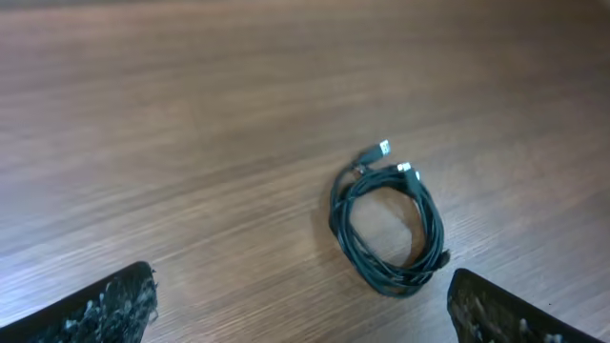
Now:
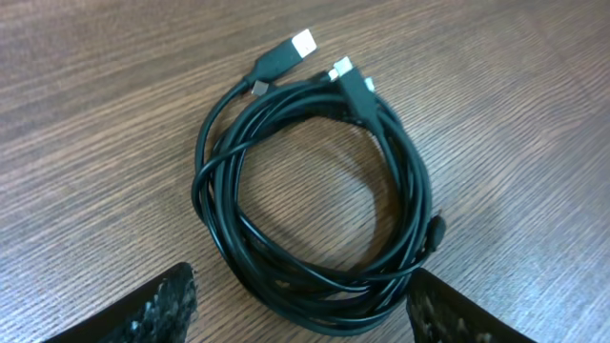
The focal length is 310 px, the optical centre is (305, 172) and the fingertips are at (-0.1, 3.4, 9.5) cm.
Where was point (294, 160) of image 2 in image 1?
[372, 207]
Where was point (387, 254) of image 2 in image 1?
[417, 263]
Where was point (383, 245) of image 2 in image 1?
[416, 258]
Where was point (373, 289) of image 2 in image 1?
[408, 278]
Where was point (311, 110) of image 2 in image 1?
[387, 184]
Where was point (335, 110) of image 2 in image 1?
[398, 186]
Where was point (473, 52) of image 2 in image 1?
[481, 165]
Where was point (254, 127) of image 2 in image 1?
[360, 188]
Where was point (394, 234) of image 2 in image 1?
[421, 254]
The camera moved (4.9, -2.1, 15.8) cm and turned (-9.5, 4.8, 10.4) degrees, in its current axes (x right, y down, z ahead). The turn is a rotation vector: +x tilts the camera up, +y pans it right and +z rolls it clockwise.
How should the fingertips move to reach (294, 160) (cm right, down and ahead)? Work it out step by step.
In image 1: (372, 207)
Lens distortion: small
Without the rotation = (372, 207) rotated by (9.5, -4.8, -10.4) degrees = (346, 145)
Shift in x = 346 − 294 = 52 px
Pixels from centre = 346 − 305 = 41 px
Depth = (focal length × move right − pixels from centre × move ahead) ÷ shift = (310 × 4.9 − 41 × 15.8) ÷ 52 = (1519 − 647.8) ÷ 52 = 871.2 ÷ 52 = 16.8 cm
Right of the camera = (x − centre x) × depth ÷ focal length = (294 − 305) × 16.8 ÷ 310 = -0.6 cm
Down from the camera = (y − centre y) × depth ÷ focal length = (160 − 172) × 16.8 ÷ 310 = -0.7 cm
From the fingertips = (right, down, depth) − fingertips = (-0.6, -0.7, 16.8) − (-0.1, 3.4, 9.5) = (-0.5, -4.1, 7.3) cm
Would closing now pinch that exact spot? no
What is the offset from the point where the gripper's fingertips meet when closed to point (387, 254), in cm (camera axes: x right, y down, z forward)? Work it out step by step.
In image 1: (417, 263)
Lens distortion: small
Without the rotation = (417, 263) rotated by (9.5, -4.8, -10.4) degrees = (395, 190)
Shift in y = 190 − 254 = -64 px
Pixels from centre = 190 − 172 = 18 px
Depth = (focal length × move down − pixels from centre × move ahead) ÷ shift = (310 × (-2.1) − 18 × 15.8) ÷ (-64) = (-651 − 284.4) ÷ (-64) = -935.4 ÷ (-64) = 14.6 cm
Right of the camera = (x − centre x) × depth ÷ focal length = (387 − 305) × 14.6 ÷ 310 = 3.9 cm
Down from the camera = (y − centre y) × depth ÷ focal length = (254 − 172) × 14.6 ÷ 310 = 3.9 cm
From the fingertips = (right, down, depth) − fingertips = (3.9, 3.9, 14.6) − (-0.1, 3.4, 9.5) = (4.0, 0.5, 5.1) cm
Would closing now pinch that exact spot? no
